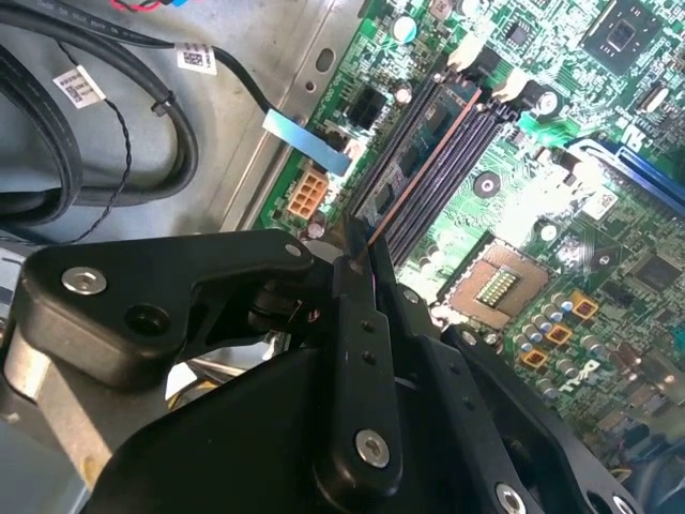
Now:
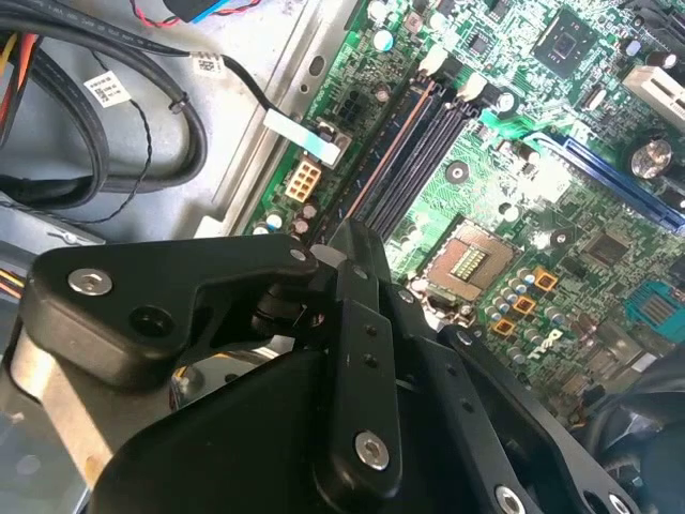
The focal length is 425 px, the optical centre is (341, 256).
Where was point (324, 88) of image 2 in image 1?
[334, 86]
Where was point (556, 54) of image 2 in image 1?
[610, 45]
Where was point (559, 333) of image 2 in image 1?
[595, 364]
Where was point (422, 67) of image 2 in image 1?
[451, 62]
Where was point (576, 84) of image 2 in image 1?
[632, 81]
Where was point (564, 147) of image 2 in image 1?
[617, 156]
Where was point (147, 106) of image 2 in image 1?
[126, 107]
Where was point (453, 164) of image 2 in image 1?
[482, 175]
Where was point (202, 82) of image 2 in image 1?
[191, 80]
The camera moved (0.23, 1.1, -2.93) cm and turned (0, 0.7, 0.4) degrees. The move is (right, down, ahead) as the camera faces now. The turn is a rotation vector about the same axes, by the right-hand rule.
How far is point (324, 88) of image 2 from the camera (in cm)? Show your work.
Same point in image 1: (334, 86)
Lens distortion: small
Corrected for the turn = (334, 86) rotated by (0, -0.7, -0.4) degrees = (328, 86)
Shift in x = 328 - 324 = 4 px, too small to triangulate
Depth by eye ≈ 19.2 cm
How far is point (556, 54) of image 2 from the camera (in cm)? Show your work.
Same point in image 1: (610, 45)
Lens distortion: small
Corrected for the turn = (610, 45) rotated by (0, -0.7, -0.4) degrees = (601, 45)
Shift in x = 601 - 556 = 45 px
Pixels from centre = 601 - 341 = 260 px
Depth = (focal length * move right - pixels from centre * move ahead) / shift = (425 * 0.23 - 260 * (-2.93)) / 45 = (97.75 - (-761.8)) / 45 = 859.55 / 45 = 19.1 cm
